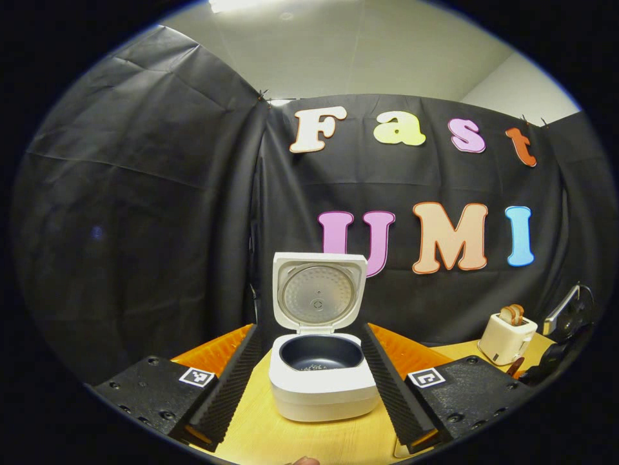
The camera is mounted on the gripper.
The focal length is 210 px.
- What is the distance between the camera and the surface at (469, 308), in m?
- 0.59 m or so.
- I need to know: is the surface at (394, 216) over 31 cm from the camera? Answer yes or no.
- Yes
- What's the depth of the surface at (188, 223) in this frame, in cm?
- It's roughly 53 cm from the lens.
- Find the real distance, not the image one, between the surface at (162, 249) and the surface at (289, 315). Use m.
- I'd say 0.39 m.
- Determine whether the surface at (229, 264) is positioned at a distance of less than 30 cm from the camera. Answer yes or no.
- No
